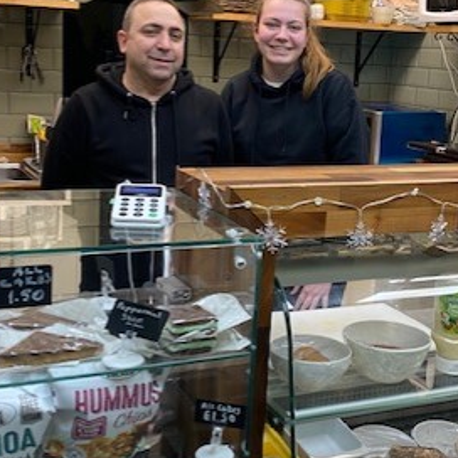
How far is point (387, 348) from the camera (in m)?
1.47
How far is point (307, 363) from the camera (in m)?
1.39
